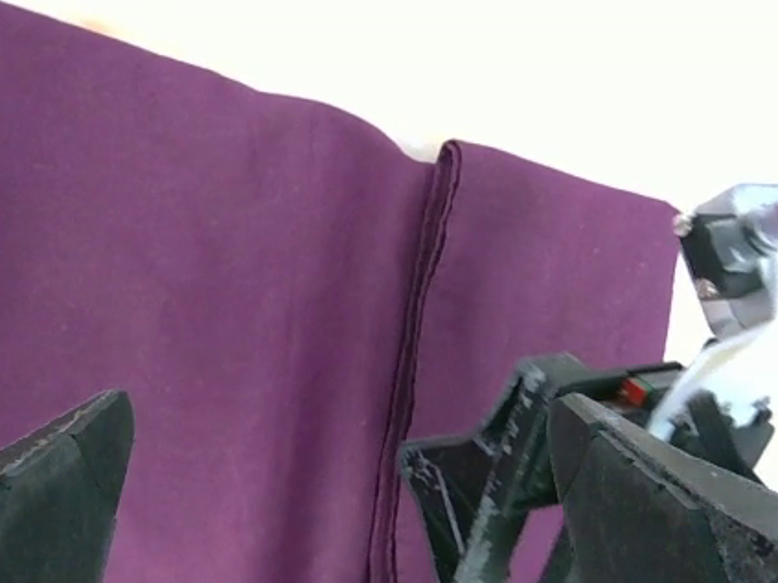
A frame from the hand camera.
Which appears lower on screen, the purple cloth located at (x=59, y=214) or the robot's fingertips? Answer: The robot's fingertips.
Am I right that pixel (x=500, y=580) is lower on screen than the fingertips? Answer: Yes.
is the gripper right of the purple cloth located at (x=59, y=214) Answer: Yes.
